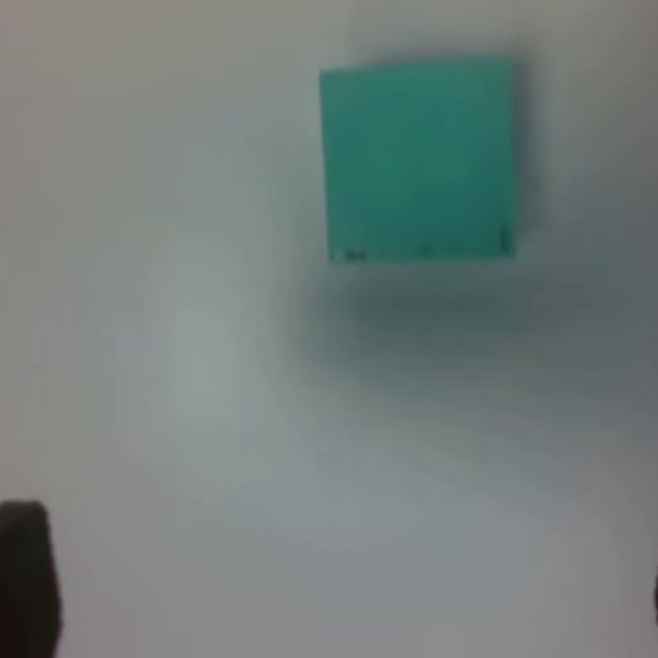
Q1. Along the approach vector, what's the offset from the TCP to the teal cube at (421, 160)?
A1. 3 in

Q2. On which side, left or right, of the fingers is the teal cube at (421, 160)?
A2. right

